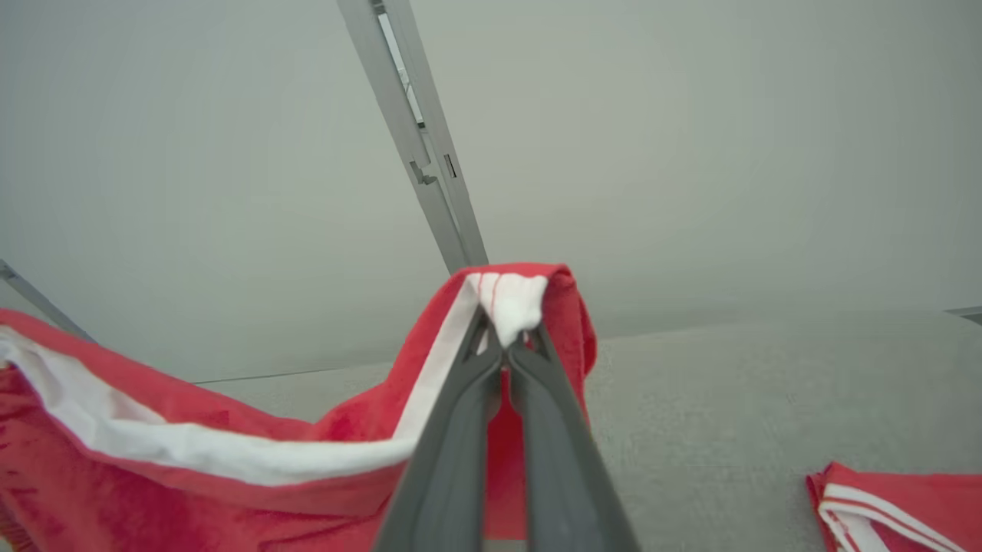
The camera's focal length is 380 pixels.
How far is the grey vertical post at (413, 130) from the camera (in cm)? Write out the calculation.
Real span ≈ 8.0 cm
Endpoints: (393, 138), (445, 120)
Span in the image = √((445 - 393)² + (138 - 120)²) = 55 px
Depth = focal length · real span / span in the image = 380 · 8.0 / 55 = 55.3 cm
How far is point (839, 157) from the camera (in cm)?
47.9
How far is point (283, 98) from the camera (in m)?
0.522
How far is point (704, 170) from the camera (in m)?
0.512
